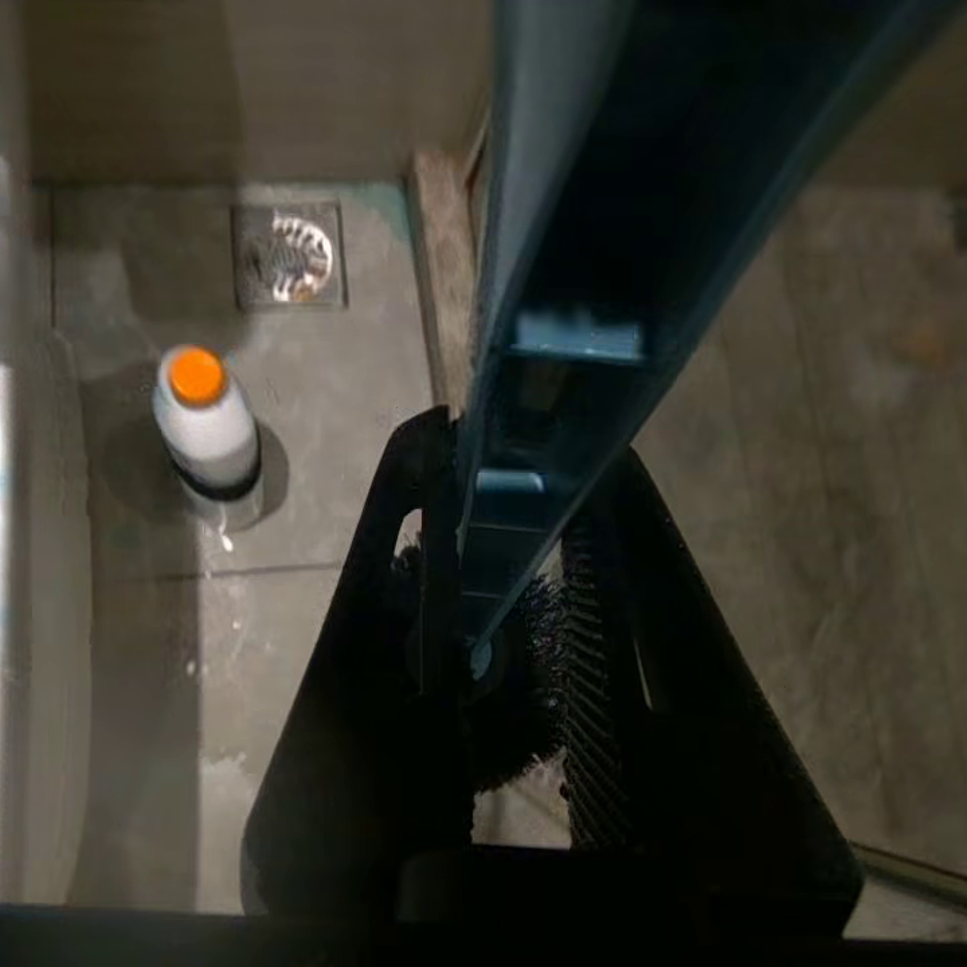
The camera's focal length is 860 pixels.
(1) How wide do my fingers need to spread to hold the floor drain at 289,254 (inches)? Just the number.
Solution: 3.8
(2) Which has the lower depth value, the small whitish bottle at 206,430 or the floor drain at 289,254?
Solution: small whitish bottle
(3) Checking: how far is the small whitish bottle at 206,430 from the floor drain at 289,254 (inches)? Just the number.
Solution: 12.3
